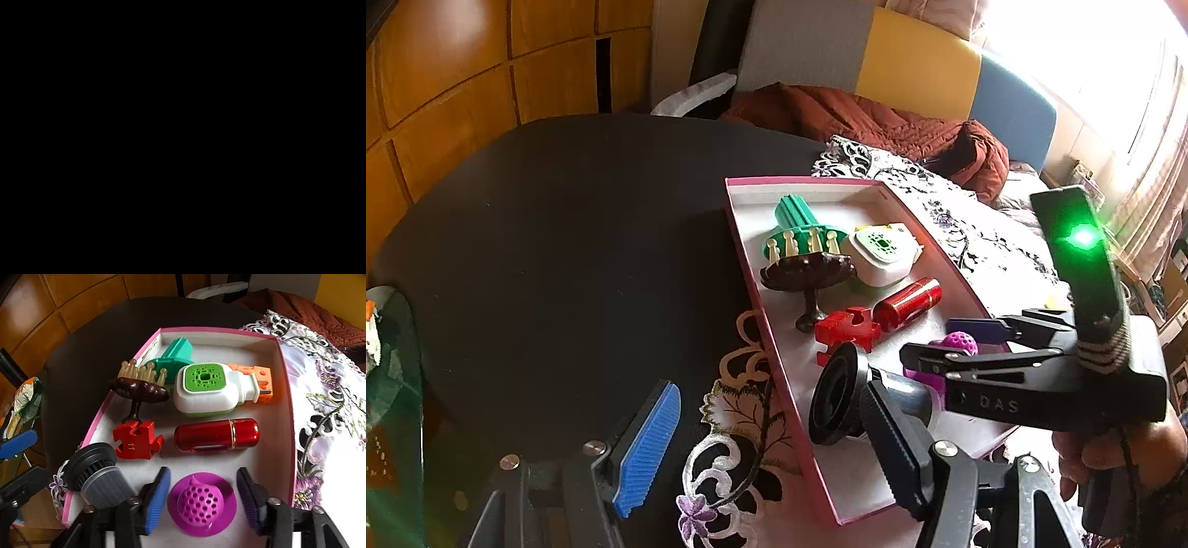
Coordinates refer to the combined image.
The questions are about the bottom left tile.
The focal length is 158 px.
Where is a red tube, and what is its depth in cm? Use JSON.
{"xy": [217, 436], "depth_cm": 12.7}
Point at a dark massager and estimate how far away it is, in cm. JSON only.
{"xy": [139, 391], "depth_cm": 12.5}
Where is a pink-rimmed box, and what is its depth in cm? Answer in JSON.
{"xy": [287, 393], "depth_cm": 14.0}
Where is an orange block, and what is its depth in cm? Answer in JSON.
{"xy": [263, 378], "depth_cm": 15.5}
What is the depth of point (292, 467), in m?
0.106
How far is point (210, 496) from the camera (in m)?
0.097
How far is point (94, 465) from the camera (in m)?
0.099
